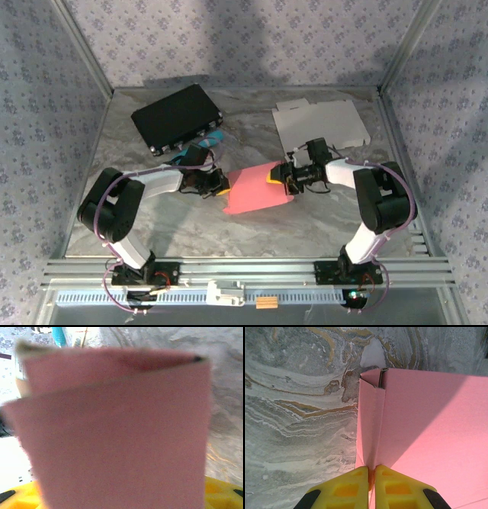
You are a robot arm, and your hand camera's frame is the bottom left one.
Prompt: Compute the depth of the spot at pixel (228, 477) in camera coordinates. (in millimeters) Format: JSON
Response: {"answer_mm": 92}

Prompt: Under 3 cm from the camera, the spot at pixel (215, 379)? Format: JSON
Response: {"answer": false}

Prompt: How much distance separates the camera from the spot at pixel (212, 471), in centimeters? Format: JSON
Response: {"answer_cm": 10.1}

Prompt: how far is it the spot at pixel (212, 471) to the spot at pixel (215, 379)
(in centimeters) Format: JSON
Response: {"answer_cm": 6.3}

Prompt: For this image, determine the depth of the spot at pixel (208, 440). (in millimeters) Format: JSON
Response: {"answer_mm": 97}

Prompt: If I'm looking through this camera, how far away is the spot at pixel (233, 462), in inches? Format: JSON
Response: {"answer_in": 3.4}

